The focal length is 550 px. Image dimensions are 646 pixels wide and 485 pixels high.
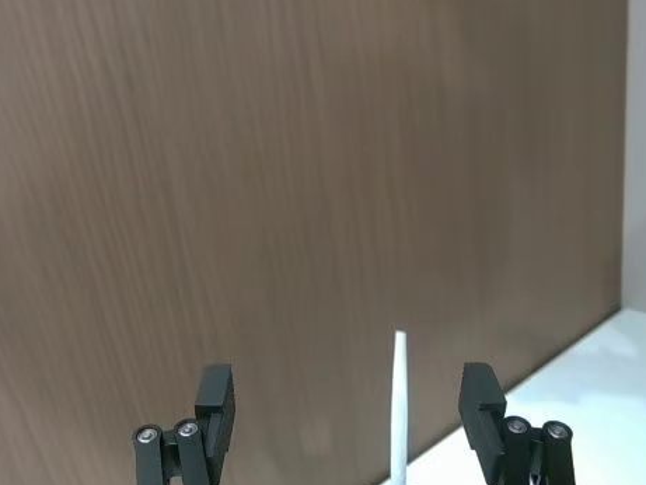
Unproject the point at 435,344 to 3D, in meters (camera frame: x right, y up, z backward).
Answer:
(0.105, -0.095, -0.509)

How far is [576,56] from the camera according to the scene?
1.880 ft

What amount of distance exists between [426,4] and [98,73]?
260 millimetres

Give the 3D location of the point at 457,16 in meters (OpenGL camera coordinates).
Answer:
(0.110, 0.185, -0.457)

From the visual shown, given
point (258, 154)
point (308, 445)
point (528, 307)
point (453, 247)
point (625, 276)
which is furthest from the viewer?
point (625, 276)

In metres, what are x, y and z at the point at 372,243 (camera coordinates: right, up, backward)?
(0.039, -0.001, -0.441)

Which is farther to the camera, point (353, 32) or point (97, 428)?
point (353, 32)

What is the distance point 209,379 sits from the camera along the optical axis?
0.549ft

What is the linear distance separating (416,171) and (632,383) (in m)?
0.352

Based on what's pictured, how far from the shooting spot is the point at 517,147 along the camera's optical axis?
53.8cm

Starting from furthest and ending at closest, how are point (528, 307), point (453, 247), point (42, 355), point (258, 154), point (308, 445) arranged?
1. point (528, 307)
2. point (453, 247)
3. point (308, 445)
4. point (258, 154)
5. point (42, 355)

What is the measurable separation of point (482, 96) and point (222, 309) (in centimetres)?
29.9

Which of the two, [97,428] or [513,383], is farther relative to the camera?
[513,383]

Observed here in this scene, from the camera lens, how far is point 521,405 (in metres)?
0.568

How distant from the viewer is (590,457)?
482 millimetres

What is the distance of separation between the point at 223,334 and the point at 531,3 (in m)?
0.408

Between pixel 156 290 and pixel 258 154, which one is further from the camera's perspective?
pixel 258 154

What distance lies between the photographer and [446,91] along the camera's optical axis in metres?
0.464

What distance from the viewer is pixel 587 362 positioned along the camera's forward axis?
63.2 centimetres

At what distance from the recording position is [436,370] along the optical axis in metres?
0.517

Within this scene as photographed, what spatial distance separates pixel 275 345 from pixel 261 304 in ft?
0.114

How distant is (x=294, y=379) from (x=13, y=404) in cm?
18.9

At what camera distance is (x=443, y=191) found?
48.3 centimetres
